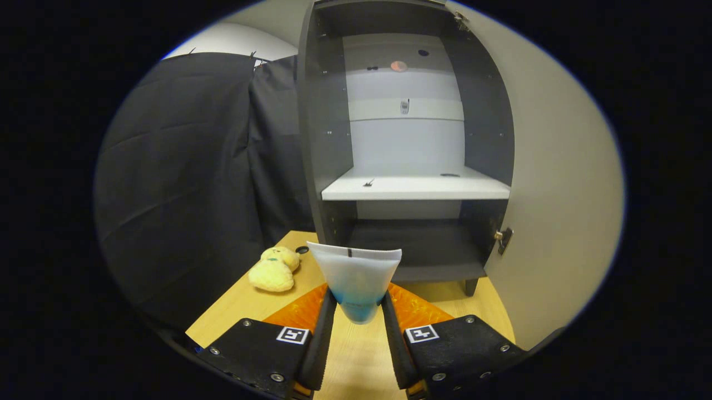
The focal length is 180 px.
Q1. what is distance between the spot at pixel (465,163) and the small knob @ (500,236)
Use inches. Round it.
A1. Roughly 12 inches.

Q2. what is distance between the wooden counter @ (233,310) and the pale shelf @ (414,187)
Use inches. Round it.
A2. Roughly 23 inches.

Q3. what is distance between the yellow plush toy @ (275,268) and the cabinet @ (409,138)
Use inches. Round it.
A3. Roughly 22 inches.

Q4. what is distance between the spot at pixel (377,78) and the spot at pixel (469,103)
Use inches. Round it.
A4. Roughly 11 inches.

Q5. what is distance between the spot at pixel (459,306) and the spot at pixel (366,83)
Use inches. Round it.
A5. Roughly 30 inches.

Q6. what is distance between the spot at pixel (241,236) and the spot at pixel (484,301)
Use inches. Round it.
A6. Roughly 41 inches.

